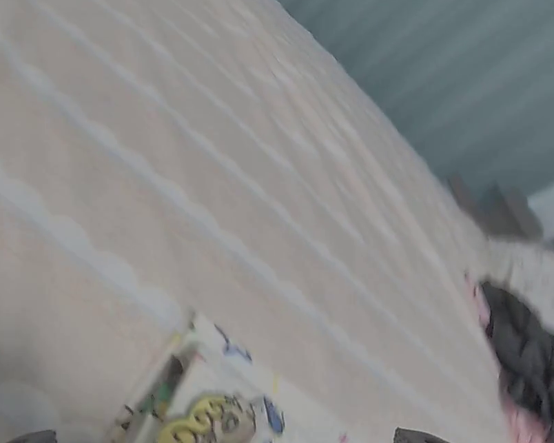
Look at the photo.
Comparing how far the spot at pixel (419, 35) and the spot at pixel (487, 371) are from the camera, the farther is the spot at pixel (419, 35).
How much farther the spot at pixel (539, 108) is than the spot at pixel (352, 244) from the camera: 0.97 meters.
The camera is separated from the spot at pixel (34, 3) by 0.23 meters.
The z-distance from the camera to the spot at pixel (291, 323) is 0.24 meters.
The spot at pixel (490, 89) appears at a camera distance of 1.33 meters.
